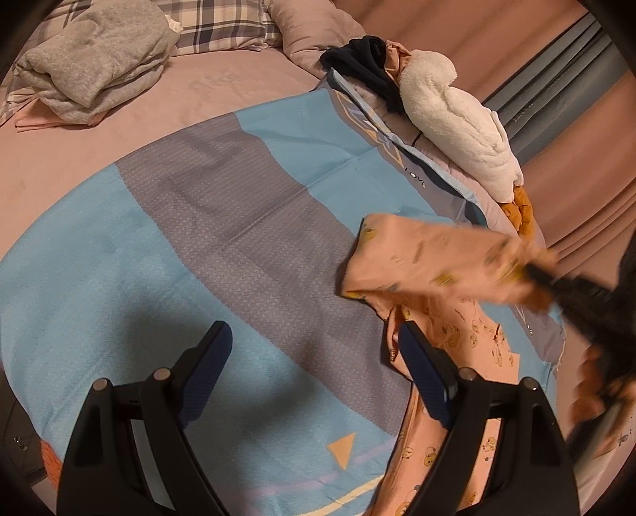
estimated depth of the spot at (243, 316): 18cm.
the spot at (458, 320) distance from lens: 32cm.
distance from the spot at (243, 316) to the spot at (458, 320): 31cm.
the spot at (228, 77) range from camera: 34cm.
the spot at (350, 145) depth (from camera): 40cm.
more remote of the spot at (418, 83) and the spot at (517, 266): The spot at (418, 83).
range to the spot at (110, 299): 12cm.
